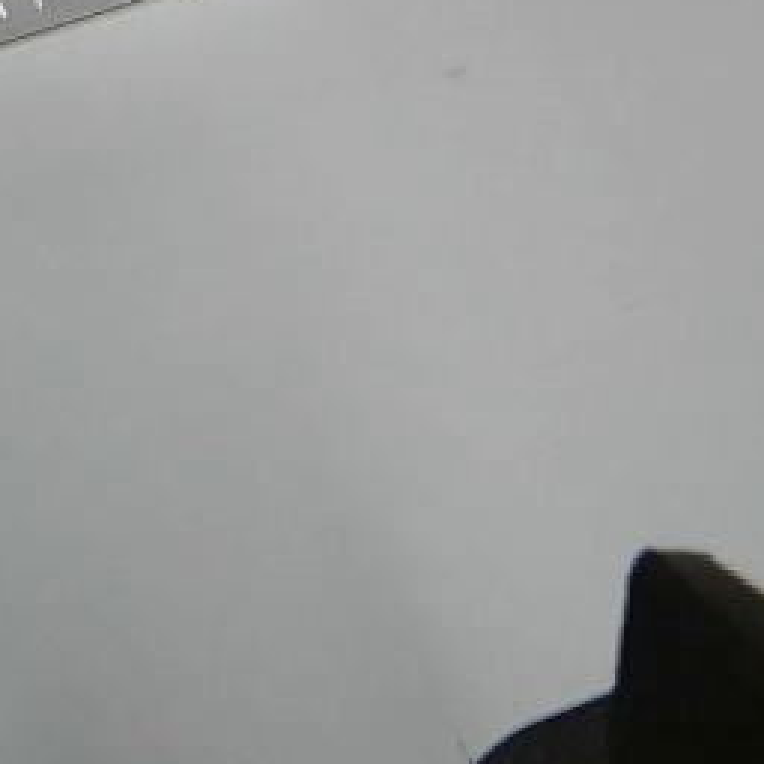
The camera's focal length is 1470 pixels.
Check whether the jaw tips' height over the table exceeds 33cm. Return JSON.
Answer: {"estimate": false}
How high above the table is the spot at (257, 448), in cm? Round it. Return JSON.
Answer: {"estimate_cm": 0}
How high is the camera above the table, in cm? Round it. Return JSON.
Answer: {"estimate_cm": 37}
